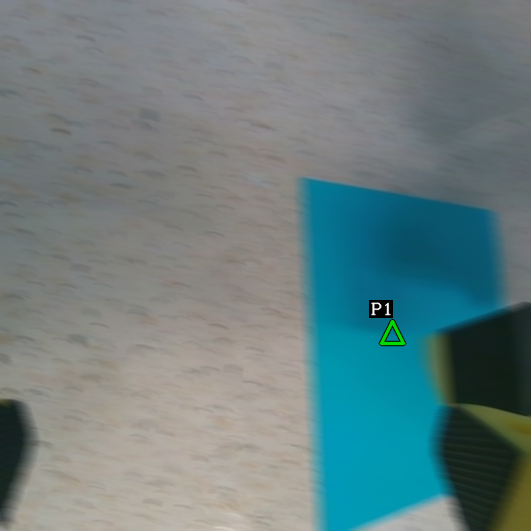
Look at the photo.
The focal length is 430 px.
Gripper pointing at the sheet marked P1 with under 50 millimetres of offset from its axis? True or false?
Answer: False.
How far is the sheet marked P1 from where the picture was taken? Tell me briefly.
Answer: About 260 millimetres.
